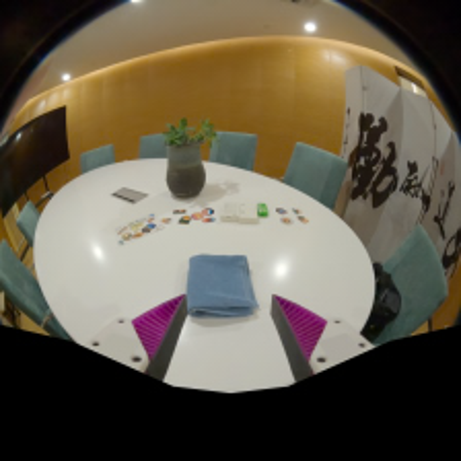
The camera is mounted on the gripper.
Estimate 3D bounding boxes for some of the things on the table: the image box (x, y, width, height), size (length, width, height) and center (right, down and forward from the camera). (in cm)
- folded blue towel: [187, 255, 70, 62], [16.6, 16.6, 5.3], [-2.5, 14.8, 45.7] cm

